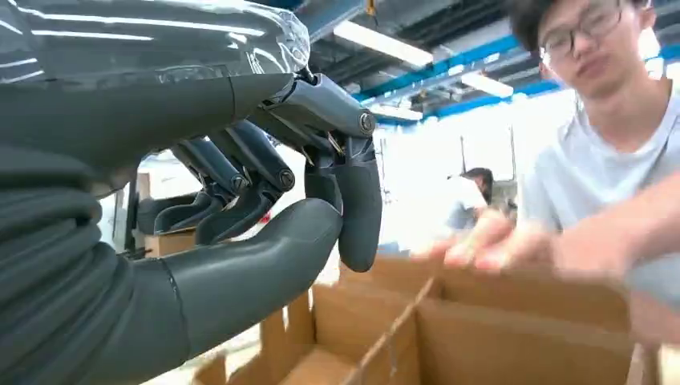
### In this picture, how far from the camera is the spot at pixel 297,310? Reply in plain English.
The depth of the spot at pixel 297,310 is 0.255 m.

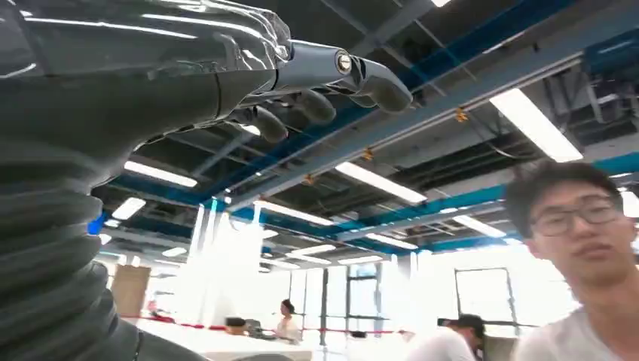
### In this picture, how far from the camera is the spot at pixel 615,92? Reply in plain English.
The depth of the spot at pixel 615,92 is 1.428 m.

